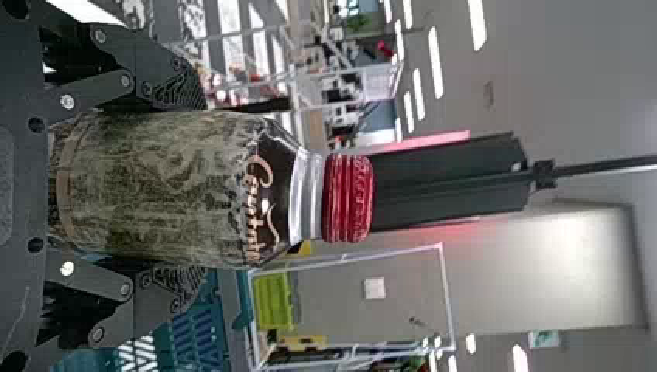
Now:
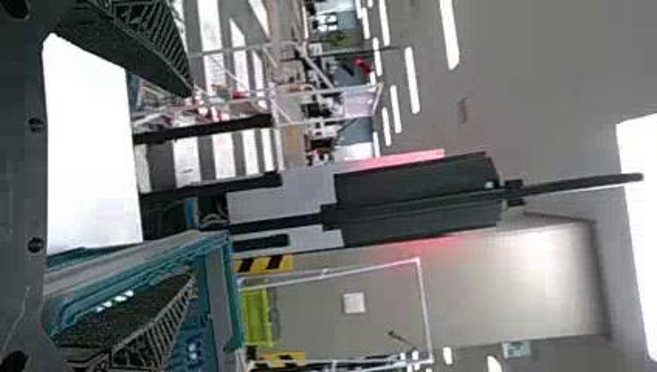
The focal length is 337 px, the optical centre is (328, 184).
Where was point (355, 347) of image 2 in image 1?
[376, 333]
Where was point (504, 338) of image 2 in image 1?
[531, 327]
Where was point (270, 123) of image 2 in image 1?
[290, 106]
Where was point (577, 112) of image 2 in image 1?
[616, 89]
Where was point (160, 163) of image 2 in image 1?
hidden
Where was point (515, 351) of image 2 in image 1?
[542, 341]
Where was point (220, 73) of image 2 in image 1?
[239, 56]
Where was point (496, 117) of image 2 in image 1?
[525, 97]
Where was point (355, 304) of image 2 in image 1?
[376, 290]
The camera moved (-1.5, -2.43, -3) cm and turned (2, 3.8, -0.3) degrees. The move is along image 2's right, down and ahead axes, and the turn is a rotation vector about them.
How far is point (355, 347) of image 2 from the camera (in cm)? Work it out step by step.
In image 1: (376, 333)
Lens distortion: small
With the camera's turn undone = (376, 333) rotated by (-2, -3.8, 0.3) degrees = (353, 346)
Parallax in x = 353 - 355 = -2 px, too small to triangulate
Depth by eye ≈ 217.5 cm
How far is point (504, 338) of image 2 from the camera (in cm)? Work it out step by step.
In image 1: (531, 327)
Lens distortion: small
With the camera's turn undone = (531, 327) rotated by (-2, -3.8, 0.3) degrees = (504, 337)
Parallax in y = 337 - 338 = -1 px, too small to triangulate
Depth by eye ≈ 210.0 cm
